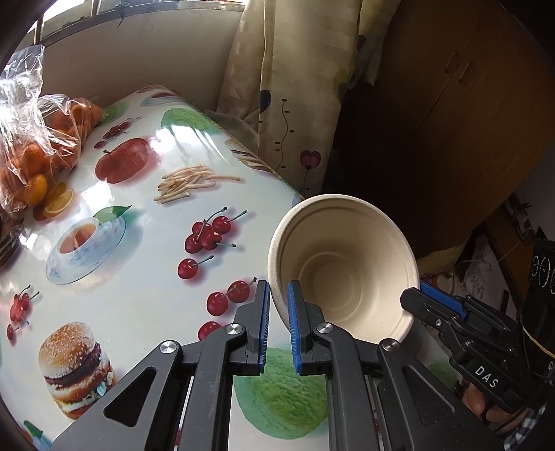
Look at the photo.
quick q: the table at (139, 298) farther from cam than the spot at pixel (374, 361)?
yes
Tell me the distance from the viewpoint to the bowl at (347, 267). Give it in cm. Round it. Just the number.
19
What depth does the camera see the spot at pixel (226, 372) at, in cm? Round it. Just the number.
6
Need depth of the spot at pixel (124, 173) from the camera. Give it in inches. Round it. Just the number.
8
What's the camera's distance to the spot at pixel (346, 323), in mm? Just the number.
165
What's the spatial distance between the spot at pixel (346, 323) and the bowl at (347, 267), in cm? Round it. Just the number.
5
